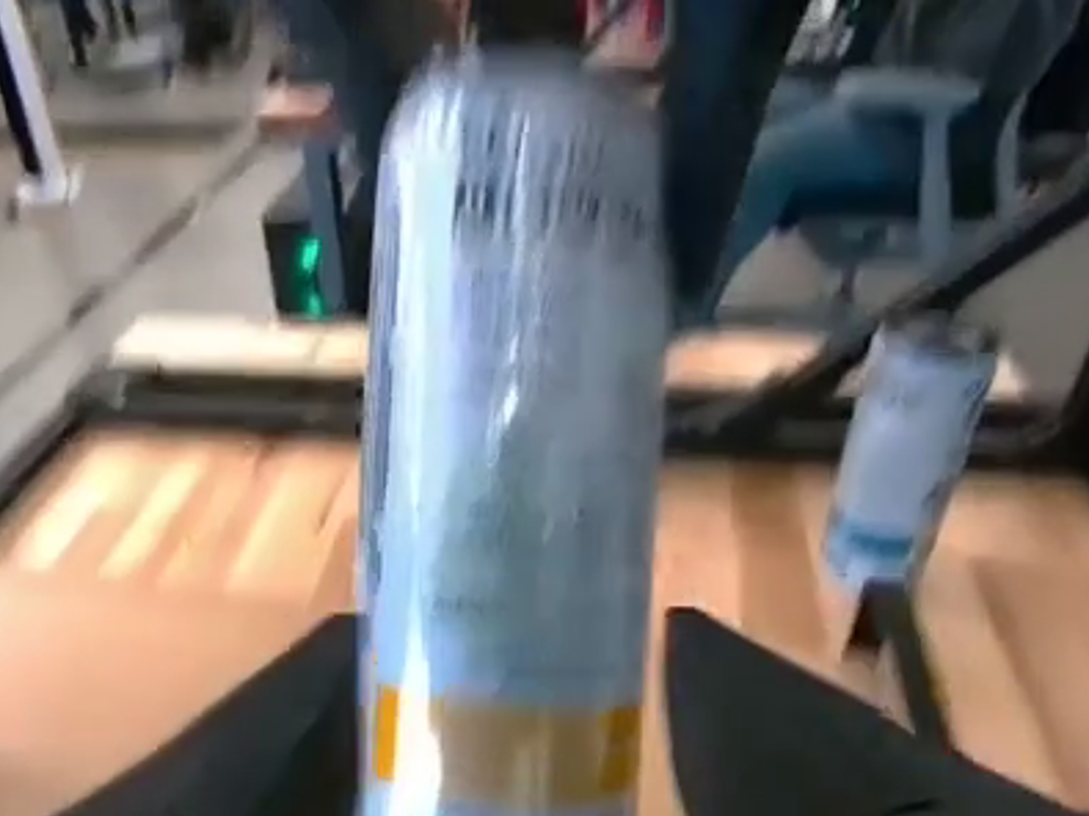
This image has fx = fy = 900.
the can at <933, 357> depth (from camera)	17 in
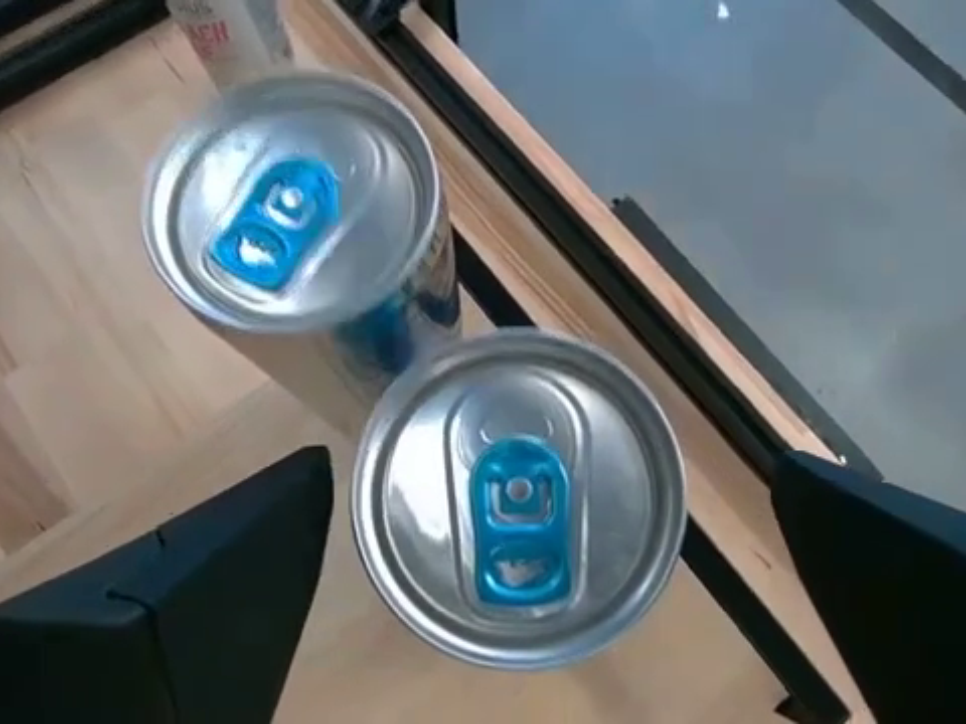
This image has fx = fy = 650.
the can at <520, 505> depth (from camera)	4 in
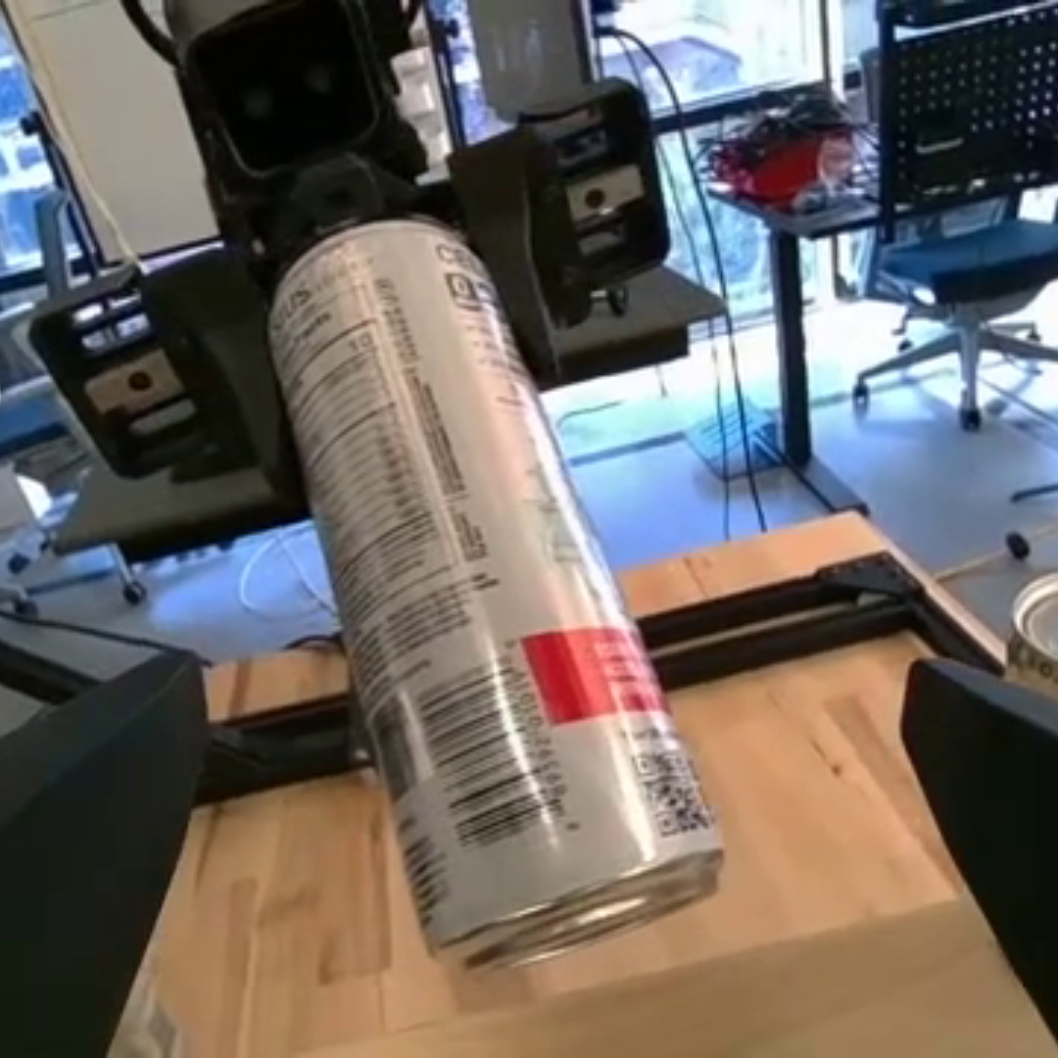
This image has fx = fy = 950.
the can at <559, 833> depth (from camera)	6 in
